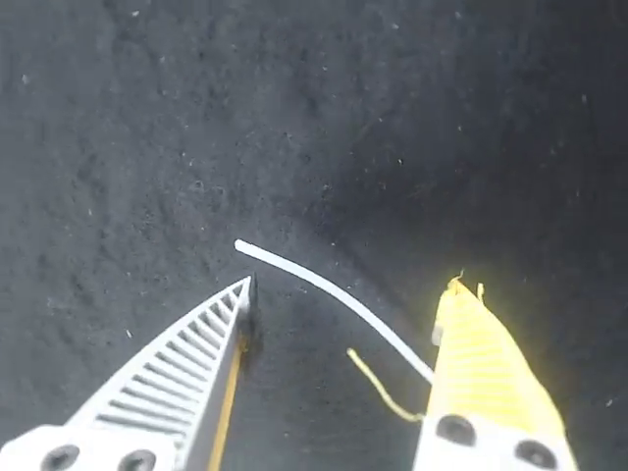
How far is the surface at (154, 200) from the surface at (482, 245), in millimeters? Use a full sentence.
A string stretched from the surface at (154, 200) to the surface at (482, 245) would measure 124 millimeters.

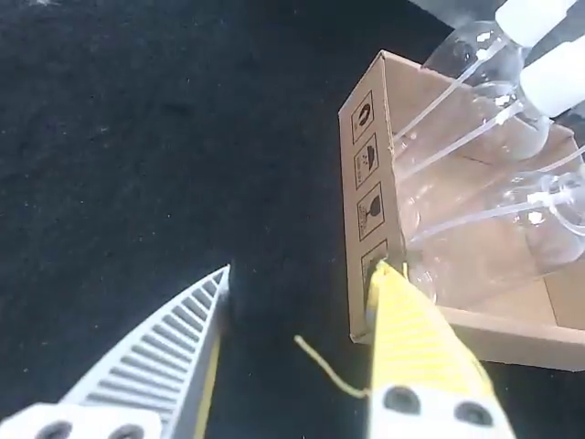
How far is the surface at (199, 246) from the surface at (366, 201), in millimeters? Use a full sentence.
A string stretched from the surface at (199, 246) to the surface at (366, 201) would measure 88 millimeters.

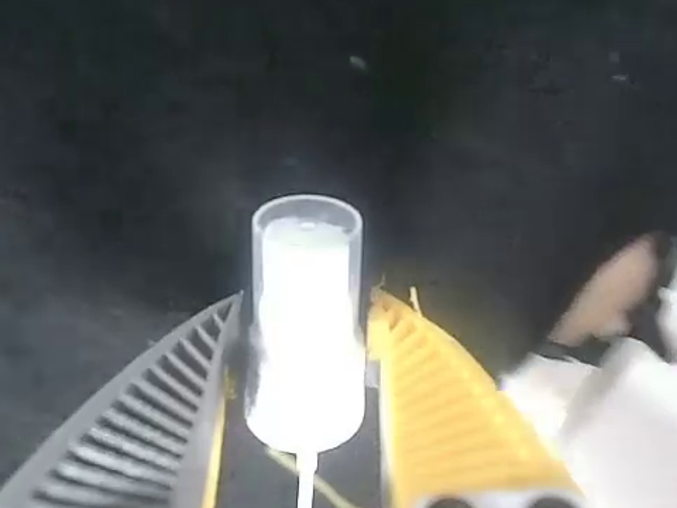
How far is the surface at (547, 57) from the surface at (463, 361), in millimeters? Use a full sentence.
A string stretched from the surface at (547, 57) to the surface at (463, 361) would measure 65 millimeters.

